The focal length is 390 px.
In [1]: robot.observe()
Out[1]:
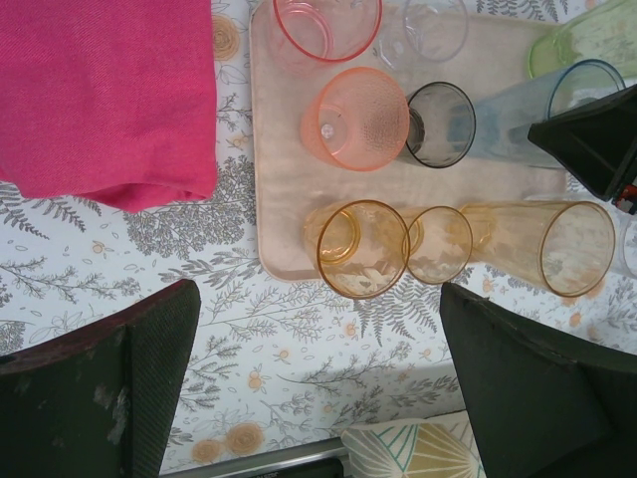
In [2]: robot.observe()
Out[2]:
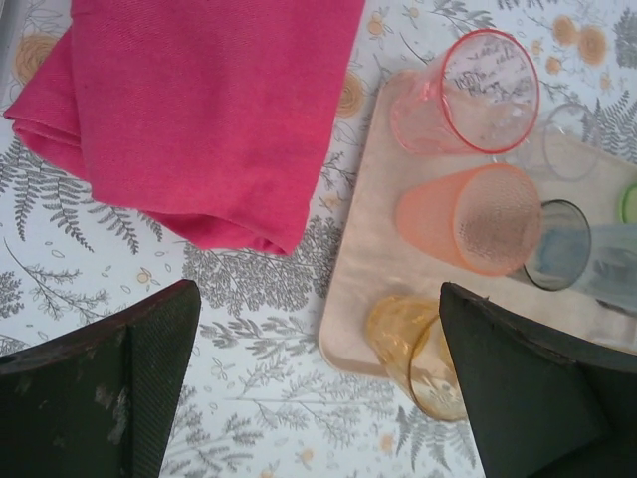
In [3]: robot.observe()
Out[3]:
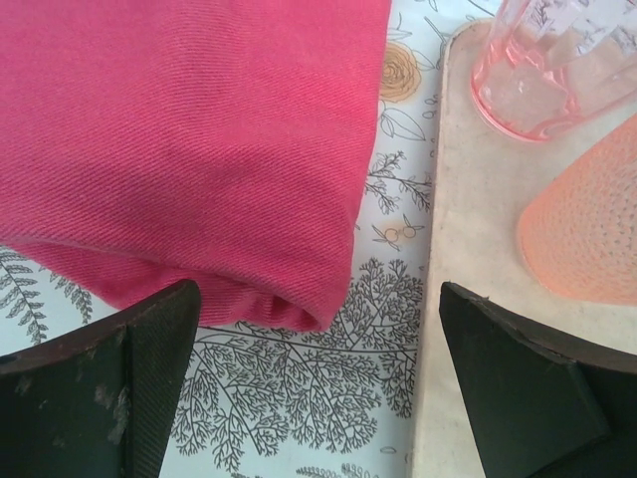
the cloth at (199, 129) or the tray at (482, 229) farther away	The tray.
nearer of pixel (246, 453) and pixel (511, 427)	Pixel (511, 427).
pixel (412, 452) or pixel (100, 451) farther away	Pixel (412, 452).
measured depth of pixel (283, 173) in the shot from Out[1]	38 centimetres.
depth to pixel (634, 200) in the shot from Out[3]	12 centimetres.
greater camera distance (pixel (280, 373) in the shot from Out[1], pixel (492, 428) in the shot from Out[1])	Pixel (280, 373) in the shot from Out[1].
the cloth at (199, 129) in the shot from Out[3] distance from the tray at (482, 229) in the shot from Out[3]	14 centimetres.
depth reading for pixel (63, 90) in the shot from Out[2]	25 centimetres.
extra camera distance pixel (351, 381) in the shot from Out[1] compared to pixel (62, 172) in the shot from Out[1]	16 centimetres.
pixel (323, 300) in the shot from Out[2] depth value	34 centimetres.
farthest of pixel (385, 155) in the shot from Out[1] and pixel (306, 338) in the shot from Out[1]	Pixel (306, 338) in the shot from Out[1].
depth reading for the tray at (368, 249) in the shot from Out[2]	34 centimetres.
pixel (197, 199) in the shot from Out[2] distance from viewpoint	26 centimetres.
